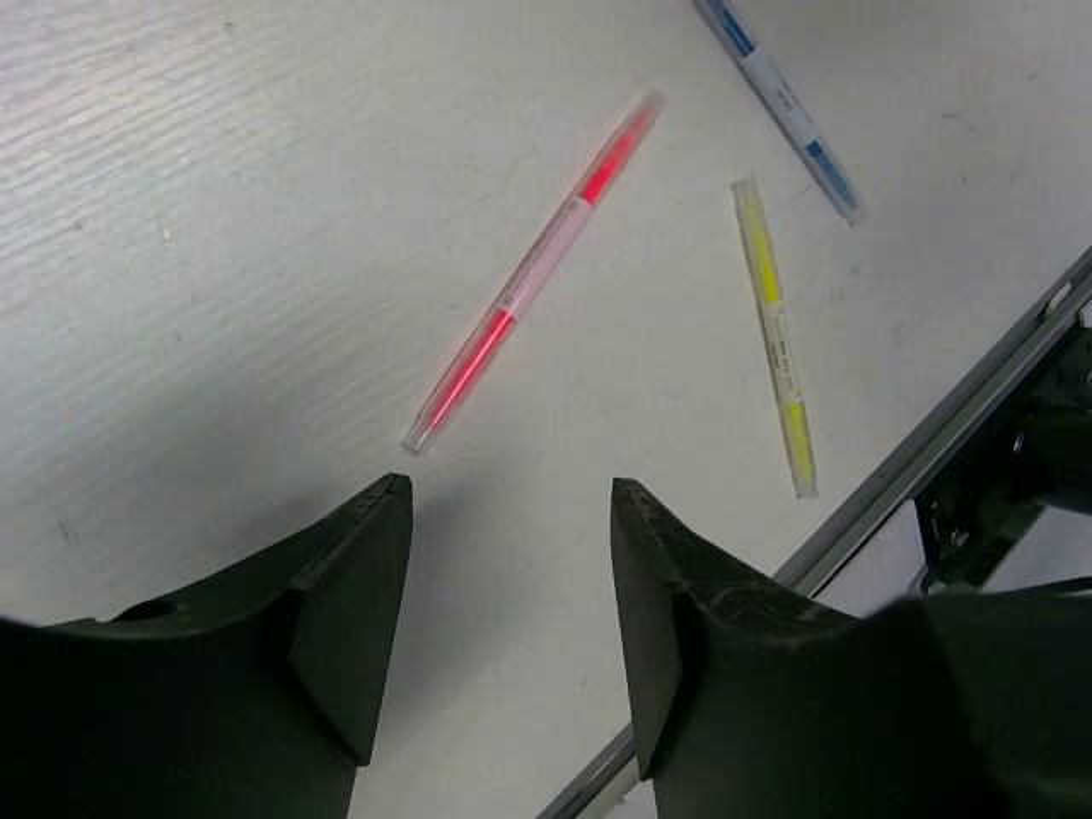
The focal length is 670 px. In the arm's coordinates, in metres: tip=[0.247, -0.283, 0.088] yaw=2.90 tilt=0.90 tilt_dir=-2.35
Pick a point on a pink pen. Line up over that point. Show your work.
Pink pen: pixel (475, 357)
Going straight down, the gripper lands at: (389, 438)
Offset right in the picture ≈ 0.029 m
Offset up in the picture ≈ 0.025 m
Picture right, in the arm's axes = (cos(yaw), sin(yaw)) = (cos(2.90), sin(2.90)) = (-0.971, 0.239)
Picture up, in the arm's axes = (-sin(yaw), cos(yaw)) = (-0.239, -0.971)
Move = offset right * picture right + offset up * picture up = 0.029 * (-0.971, 0.239) + 0.025 * (-0.239, -0.971) = (-0.034, -0.017) m
New position = tip + move = (0.247, -0.283) + (-0.034, -0.017) = (0.213, -0.300) m
Length of the move = sqrt((-0.034)^2 + (-0.017)^2) = 0.038 m
Lined up to begin with (within 0.02 m)? 0.038 >= 0.02, so no
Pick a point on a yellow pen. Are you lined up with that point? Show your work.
Yellow pen: pixel (748, 205)
Going straight down, the gripper lands at: (389, 438)
Offset right in the picture ≈ 0.151 m
Offset up in the picture ≈ 0.084 m
Picture right, in the arm's axes = (cos(yaw), sin(yaw)) = (cos(2.90), sin(2.90)) = (-0.971, 0.239)
Picture up, in the arm's axes = (-sin(yaw), cos(yaw)) = (-0.239, -0.971)
Move = offset right * picture right + offset up * picture up = 0.151 * (-0.971, 0.239) + 0.084 * (-0.239, -0.971) = (-0.167, -0.045) m
New position = tip + move = (0.247, -0.283) + (-0.167, -0.045) = (0.080, -0.328) m
Length of the move = sqrt((-0.167)^2 + (-0.045)^2) = 0.173 m
Lined up (within 0.02 m)? 0.173 >= 0.02, so no
